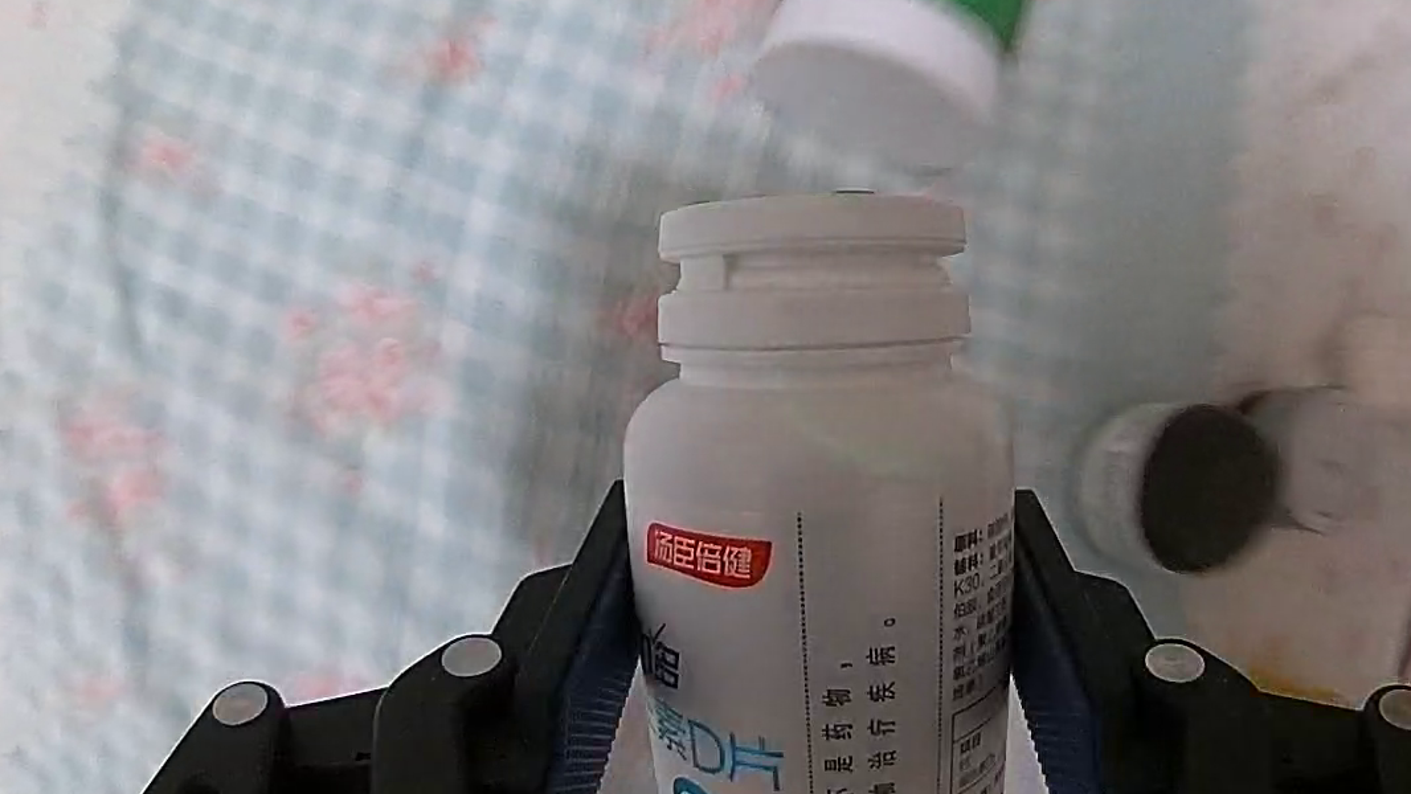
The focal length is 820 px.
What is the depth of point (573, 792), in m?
0.069
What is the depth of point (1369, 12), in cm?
33.8
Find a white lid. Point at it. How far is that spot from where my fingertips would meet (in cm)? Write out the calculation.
Where the fingertips would meet: pixel (824, 516), depth ≈ 13.1 cm
White lid: pixel (771, 270), depth ≈ 9.1 cm
Ahead = object depth − fingertip depth = 9.1 − 13.1 = -4.0 cm
Right of the fingertips ≈ -0.6 cm
Down from the fingertips ≈ -3.9 cm
Total distance = √(ahead² + right² + down²) = √((-4.0)² + (-0.6)² + (-3.9)²) = 5.6 cm
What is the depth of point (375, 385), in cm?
20.8
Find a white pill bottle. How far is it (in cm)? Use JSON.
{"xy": [822, 544], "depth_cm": 8.2}
